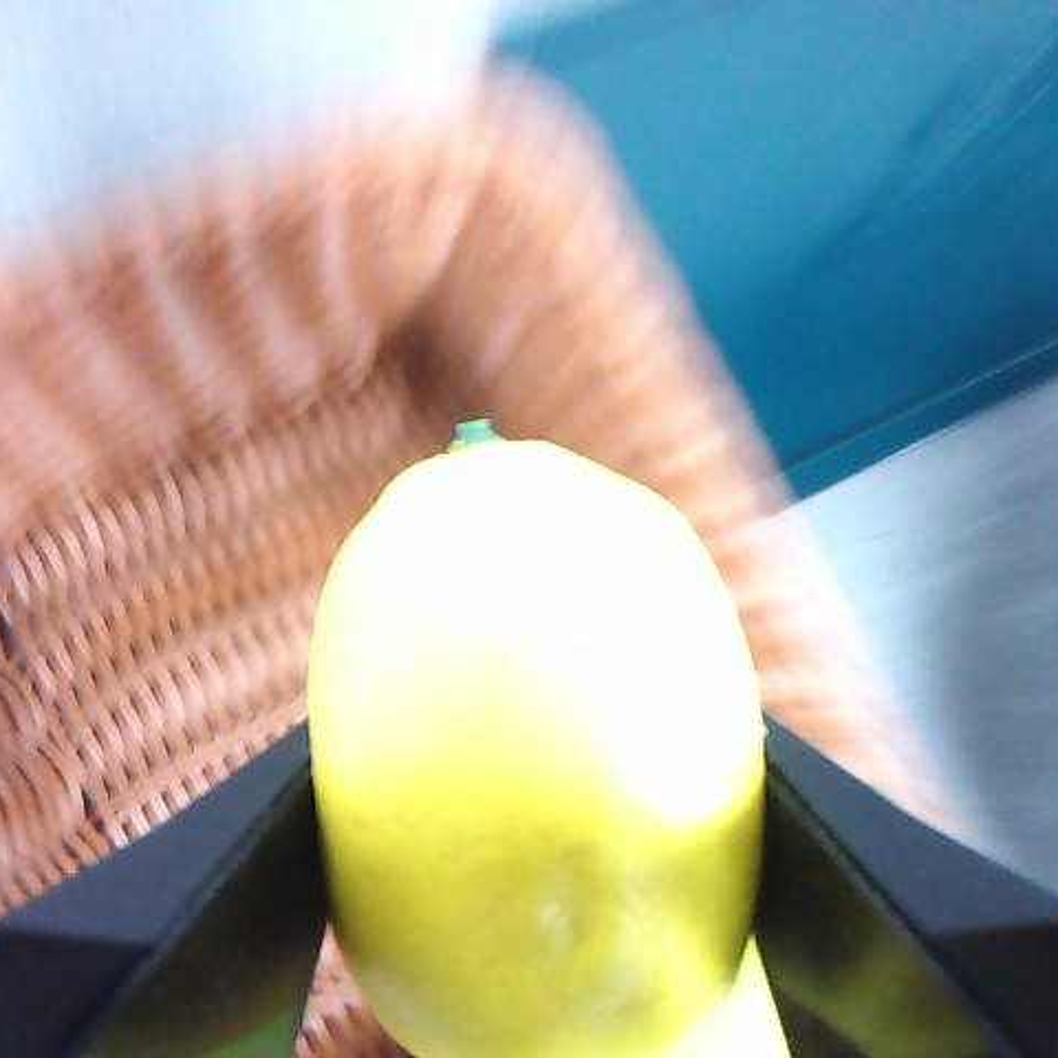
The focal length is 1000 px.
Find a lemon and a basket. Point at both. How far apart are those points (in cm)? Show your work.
Lemon: pixel (541, 752), depth ≈ 8.7 cm
Basket: pixel (104, 598), depth ≈ 24.9 cm
Difference in the image plane ≈ 10.8 cm
Depth difference = 24.9 - 8.7 = 16.2 cm
Total distance = sqrt(difference in the image plane^2 + depth difference^2) = sqrt(10.8^2 + 16.2^2) = 19.5 cm
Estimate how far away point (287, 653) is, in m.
0.254
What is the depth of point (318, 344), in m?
0.263
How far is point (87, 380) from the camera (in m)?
0.235
